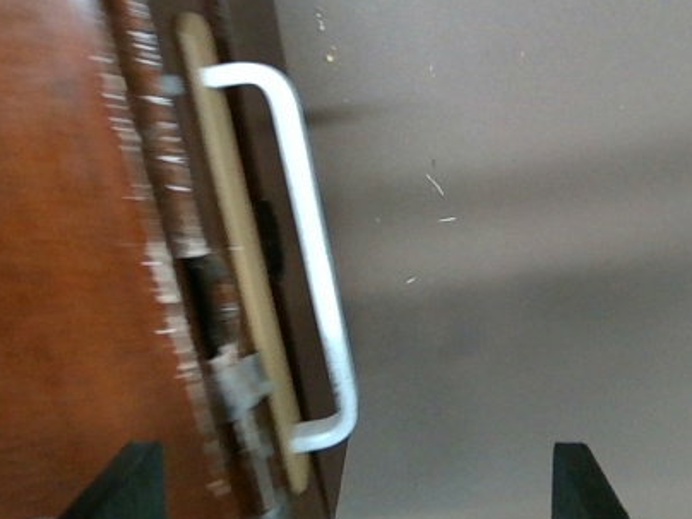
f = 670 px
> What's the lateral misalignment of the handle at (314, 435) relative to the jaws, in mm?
26 mm left or so.
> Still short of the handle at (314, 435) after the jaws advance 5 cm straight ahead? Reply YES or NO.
YES
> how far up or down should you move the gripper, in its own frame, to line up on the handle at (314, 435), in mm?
Go 43 mm down.
